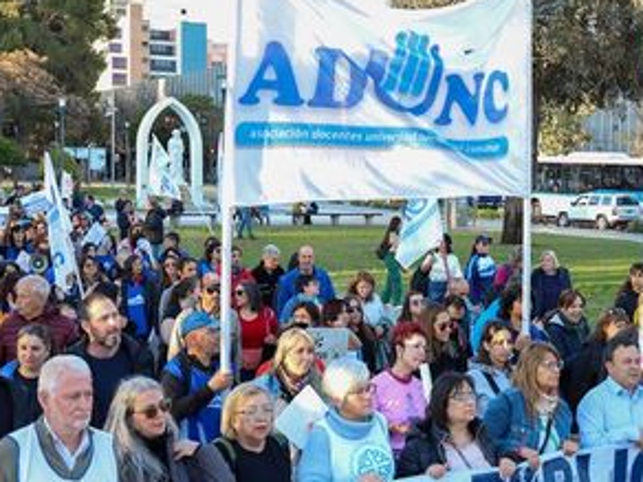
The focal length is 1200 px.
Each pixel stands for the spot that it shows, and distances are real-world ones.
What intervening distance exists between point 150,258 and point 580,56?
19.7m

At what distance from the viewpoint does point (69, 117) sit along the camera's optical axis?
70617mm

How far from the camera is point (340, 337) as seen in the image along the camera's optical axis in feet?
30.8

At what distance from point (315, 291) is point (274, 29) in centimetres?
447

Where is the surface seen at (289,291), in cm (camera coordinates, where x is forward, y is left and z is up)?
(1193, 30, -50)

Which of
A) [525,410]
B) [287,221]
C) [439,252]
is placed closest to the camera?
[525,410]

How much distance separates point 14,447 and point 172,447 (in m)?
0.67

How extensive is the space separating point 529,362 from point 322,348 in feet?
10.9

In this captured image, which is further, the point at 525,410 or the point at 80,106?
the point at 80,106

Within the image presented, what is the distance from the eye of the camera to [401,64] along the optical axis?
784 cm

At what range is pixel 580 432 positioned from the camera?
242 inches

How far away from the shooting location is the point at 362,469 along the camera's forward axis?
542cm

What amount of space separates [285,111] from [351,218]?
43.9 metres

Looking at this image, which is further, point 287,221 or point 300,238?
point 287,221

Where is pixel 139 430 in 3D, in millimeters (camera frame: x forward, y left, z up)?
(4931, 717, -755)

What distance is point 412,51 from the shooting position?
7930mm

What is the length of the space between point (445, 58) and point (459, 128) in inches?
19.3

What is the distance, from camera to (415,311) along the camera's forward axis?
962 cm

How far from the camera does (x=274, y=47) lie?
7.26 metres

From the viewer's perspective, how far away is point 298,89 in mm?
7372

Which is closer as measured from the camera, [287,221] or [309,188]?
[309,188]

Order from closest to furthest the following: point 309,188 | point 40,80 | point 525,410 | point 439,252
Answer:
1. point 525,410
2. point 309,188
3. point 439,252
4. point 40,80

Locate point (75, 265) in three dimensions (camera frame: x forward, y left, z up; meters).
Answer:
(14.23, 2.80, -0.27)
